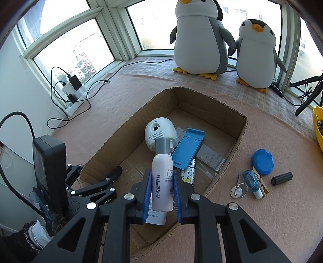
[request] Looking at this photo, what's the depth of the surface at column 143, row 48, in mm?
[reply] 534 millimeters
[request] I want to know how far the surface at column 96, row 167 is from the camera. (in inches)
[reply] 8.0 inches
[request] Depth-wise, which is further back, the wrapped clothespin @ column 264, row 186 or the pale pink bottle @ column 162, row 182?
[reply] the wrapped clothespin
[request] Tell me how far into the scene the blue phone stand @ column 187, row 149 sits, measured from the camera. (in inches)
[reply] 8.2 inches
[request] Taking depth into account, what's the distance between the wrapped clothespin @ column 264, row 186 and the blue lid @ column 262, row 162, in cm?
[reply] 4.3 centimeters
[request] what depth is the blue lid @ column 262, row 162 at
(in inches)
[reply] 6.5 inches
